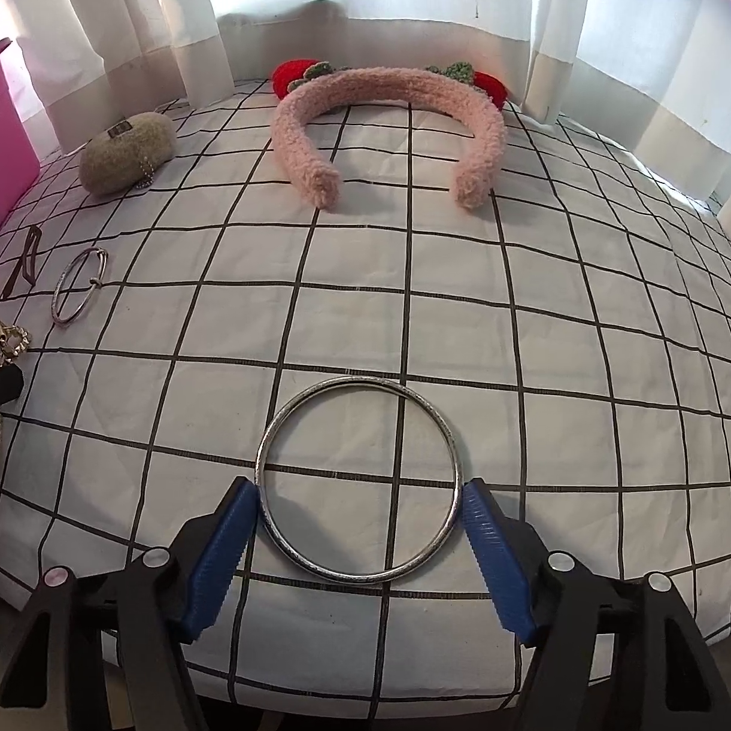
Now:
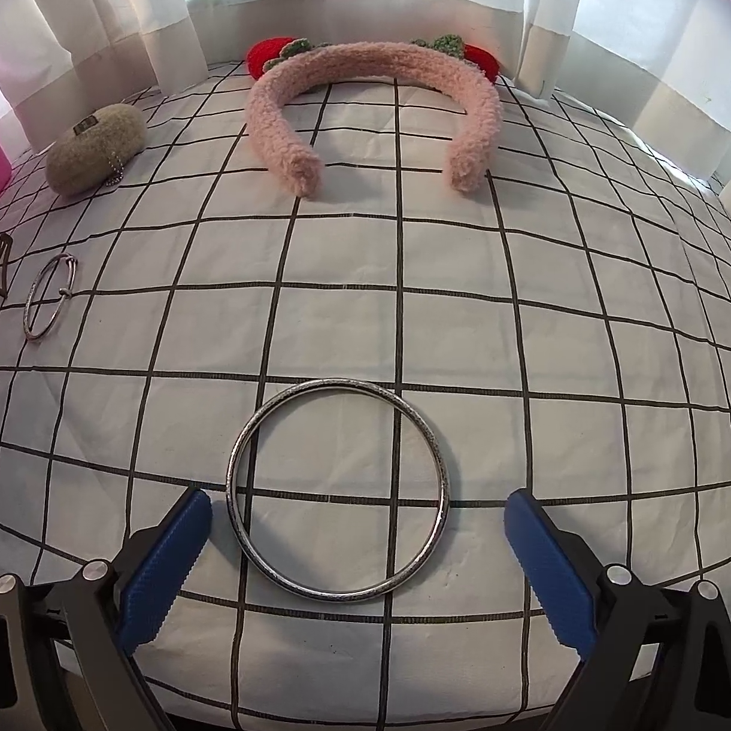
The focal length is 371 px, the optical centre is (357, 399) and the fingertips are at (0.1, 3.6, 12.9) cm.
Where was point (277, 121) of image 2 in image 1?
[300, 138]
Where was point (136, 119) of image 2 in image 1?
[168, 128]
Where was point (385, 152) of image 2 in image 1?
[398, 171]
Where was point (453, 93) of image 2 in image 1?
[463, 118]
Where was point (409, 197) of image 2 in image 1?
[418, 212]
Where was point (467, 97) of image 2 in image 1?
[475, 121]
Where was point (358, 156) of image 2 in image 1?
[373, 174]
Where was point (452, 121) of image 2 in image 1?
[460, 143]
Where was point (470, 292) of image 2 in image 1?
[472, 297]
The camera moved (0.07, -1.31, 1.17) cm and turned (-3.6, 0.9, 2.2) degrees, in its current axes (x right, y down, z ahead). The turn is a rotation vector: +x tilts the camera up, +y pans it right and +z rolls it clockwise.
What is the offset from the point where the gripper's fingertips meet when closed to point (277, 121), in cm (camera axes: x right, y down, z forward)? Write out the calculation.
Match in image 1: (300, 138)
Lens distortion: too large to triangulate
Depth: about 14.1 cm
Right of the camera: about -4.0 cm
Down from the camera: about -13.7 cm
Offset = (right, down, depth) - fingertips = (-4.0, -13.7, 14.1) - (0.1, 3.6, 12.9) = (-4.1, -17.3, 1.2) cm
Is that point where the fingertips would close? no
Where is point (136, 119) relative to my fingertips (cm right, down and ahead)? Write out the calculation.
Match in image 1: (168, 128)
Lens distortion: too large to triangulate
Depth: about 14.9 cm
Right of the camera: about -13.9 cm
Down from the camera: about -17.6 cm
Offset = (right, down, depth) - fingertips = (-13.9, -17.6, 14.9) - (0.1, 3.6, 12.9) = (-14.0, -21.2, 2.0) cm
Is that point where the fingertips would close? no
